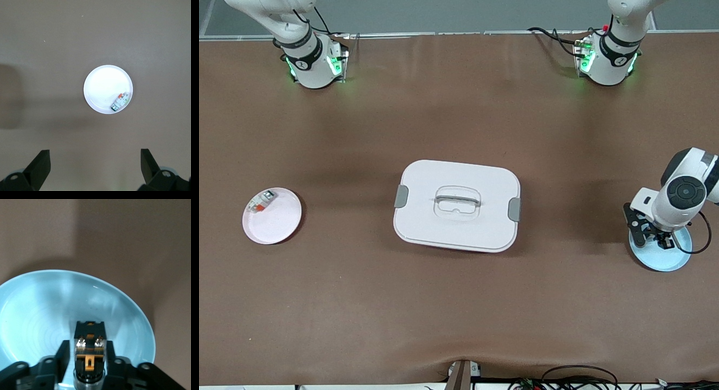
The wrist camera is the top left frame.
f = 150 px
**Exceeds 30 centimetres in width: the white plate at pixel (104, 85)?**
No

